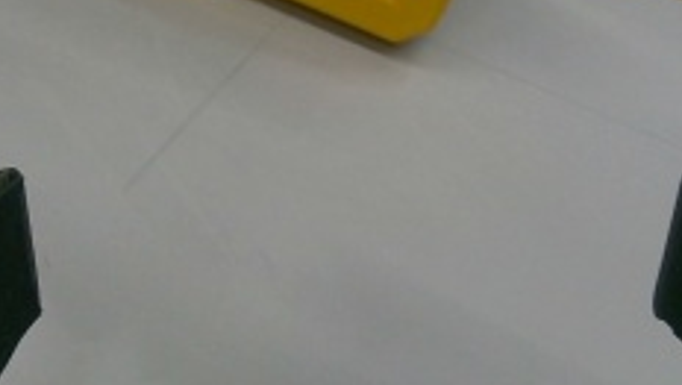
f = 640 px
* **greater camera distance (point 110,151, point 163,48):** point 163,48
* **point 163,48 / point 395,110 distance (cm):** 8.1
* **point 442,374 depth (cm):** 15.6
